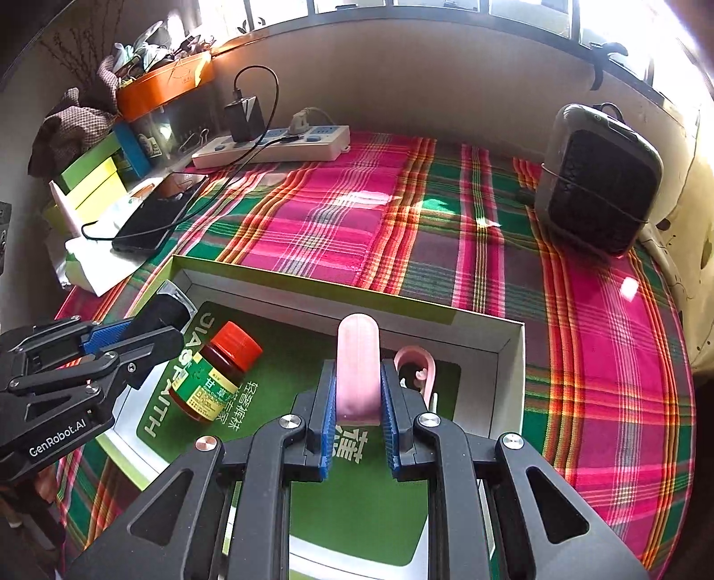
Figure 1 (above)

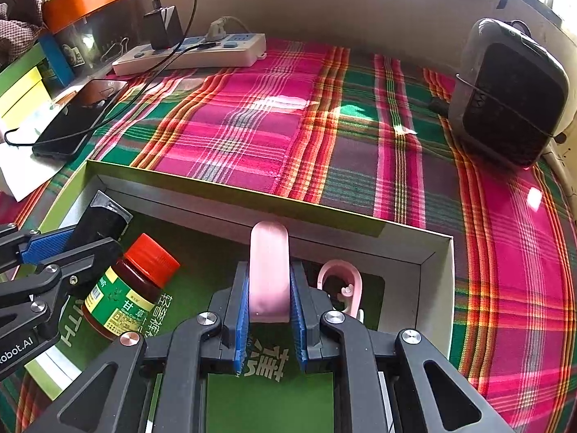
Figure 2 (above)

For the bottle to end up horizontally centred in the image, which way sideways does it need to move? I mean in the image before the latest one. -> right
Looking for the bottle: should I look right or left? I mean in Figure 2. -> left
